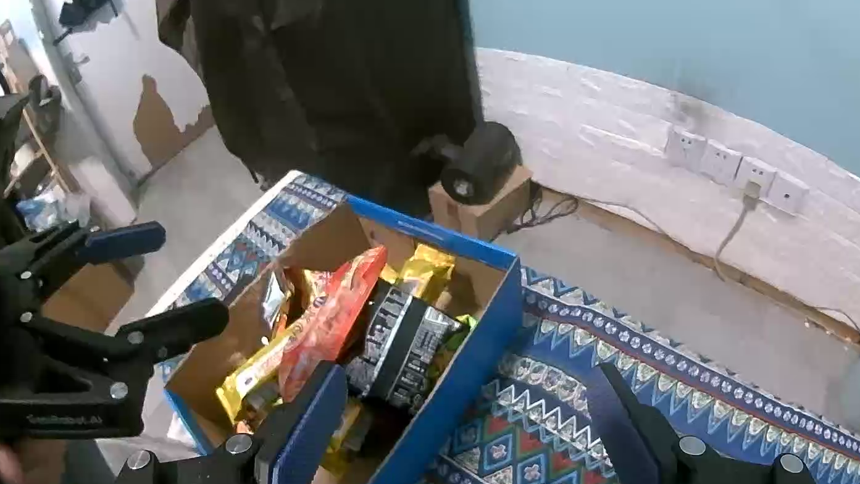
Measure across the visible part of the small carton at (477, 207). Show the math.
Physical span ≈ 27.0 cm
Edge pixels: (433, 217), (530, 197)
Apparent span = √((530 - 433)² + (217 - 197)²) = 99 px
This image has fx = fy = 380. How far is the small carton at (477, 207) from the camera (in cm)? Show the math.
Distance from the camera = focal length × physical span / apparent span = 380 × 27.0 / 99 = 103.6 cm
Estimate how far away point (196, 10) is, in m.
0.41
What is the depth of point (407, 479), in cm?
27.7
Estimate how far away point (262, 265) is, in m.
0.51
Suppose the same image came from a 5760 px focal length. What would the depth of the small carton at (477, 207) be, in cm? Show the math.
Distance from the camera = focal length × physical span / apparent span = 5760 × 27.0 / 99 = 1570.9 cm
